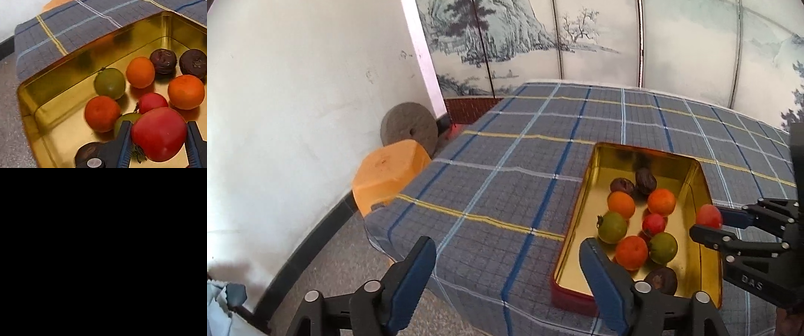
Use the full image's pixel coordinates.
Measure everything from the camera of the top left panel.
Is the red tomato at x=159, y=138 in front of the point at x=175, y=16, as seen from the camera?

Yes.

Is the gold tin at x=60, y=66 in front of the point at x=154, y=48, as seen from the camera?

Yes.

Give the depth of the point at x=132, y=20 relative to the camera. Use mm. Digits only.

345

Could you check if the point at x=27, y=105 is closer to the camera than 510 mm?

Yes.

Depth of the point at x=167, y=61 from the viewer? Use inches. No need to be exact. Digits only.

9

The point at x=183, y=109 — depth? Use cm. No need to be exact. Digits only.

19

